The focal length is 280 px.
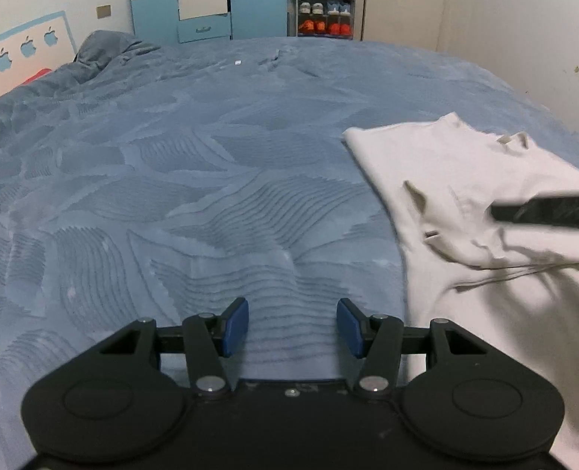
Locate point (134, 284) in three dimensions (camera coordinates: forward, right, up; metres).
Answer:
(0.149, -0.094, -0.030)

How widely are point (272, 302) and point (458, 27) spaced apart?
2727mm

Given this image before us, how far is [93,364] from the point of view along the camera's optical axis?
57mm

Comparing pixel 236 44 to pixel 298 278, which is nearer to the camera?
pixel 298 278

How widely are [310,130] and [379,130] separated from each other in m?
0.080

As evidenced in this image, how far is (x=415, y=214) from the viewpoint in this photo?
20.0 centimetres

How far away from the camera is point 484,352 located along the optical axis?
6.7cm

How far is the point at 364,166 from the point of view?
0.806ft

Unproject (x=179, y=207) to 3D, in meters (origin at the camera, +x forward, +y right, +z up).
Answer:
(0.204, -0.085, 0.021)

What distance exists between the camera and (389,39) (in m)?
1.911

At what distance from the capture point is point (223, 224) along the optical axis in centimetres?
19.0

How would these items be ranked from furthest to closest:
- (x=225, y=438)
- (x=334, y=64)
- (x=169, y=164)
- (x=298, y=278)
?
(x=334, y=64), (x=169, y=164), (x=298, y=278), (x=225, y=438)

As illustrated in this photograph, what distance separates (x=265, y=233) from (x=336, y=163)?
114mm

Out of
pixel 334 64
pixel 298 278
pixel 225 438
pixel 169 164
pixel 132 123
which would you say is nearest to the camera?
pixel 225 438

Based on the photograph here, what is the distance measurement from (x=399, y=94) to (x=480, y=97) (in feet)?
0.849

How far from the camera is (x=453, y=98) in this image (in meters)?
0.424

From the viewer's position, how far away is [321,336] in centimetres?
13.5

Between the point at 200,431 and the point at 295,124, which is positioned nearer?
the point at 200,431

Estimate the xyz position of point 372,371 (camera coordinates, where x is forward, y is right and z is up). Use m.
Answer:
(0.065, 0.022, -0.036)

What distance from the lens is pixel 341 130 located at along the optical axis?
301 mm

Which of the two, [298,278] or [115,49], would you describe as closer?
[298,278]

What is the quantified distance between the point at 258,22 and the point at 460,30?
1.687 meters

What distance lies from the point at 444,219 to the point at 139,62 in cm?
95.1
